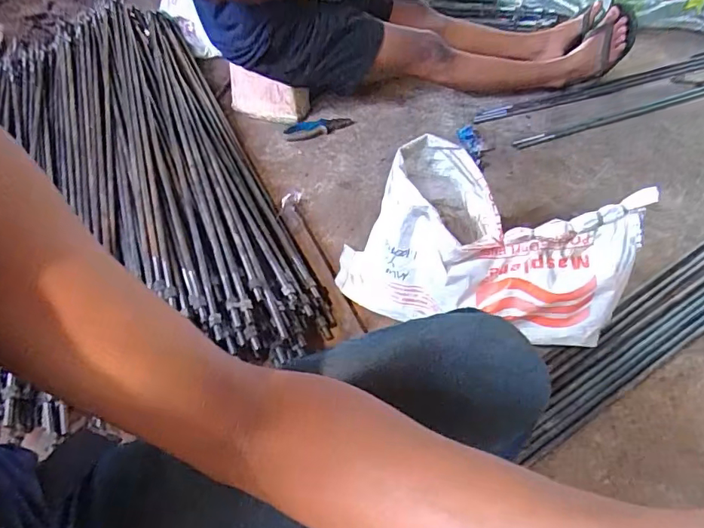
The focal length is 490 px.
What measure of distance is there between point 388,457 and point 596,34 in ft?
4.44

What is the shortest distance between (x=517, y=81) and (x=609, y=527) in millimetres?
1283

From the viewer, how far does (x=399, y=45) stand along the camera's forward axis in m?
1.25

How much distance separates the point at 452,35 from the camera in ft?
4.11

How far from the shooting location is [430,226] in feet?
2.43

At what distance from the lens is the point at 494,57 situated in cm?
129.0

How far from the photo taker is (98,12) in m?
1.43

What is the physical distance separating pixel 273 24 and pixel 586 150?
31.03 inches

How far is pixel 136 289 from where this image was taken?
0.26 meters

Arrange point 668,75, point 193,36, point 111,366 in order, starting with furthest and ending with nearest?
point 193,36 → point 668,75 → point 111,366

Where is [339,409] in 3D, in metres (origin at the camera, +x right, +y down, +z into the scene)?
(-0.008, 0.090, 0.304)

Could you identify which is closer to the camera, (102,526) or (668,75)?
(102,526)

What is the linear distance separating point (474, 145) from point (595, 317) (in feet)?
1.89

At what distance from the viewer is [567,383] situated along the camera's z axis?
0.80 metres

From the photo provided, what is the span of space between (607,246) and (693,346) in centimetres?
29.8

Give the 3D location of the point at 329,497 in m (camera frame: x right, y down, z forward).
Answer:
(-0.013, 0.132, 0.277)

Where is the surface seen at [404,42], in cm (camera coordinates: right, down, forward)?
(13.3, -56.2, 124.2)

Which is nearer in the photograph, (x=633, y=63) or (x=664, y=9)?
(x=633, y=63)

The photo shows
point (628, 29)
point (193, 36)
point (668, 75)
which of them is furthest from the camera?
point (193, 36)

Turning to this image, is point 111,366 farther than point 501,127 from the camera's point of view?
No

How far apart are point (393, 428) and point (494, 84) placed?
1.22 metres

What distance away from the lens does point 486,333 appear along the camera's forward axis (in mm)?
388

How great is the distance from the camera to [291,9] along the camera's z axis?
3.100 feet
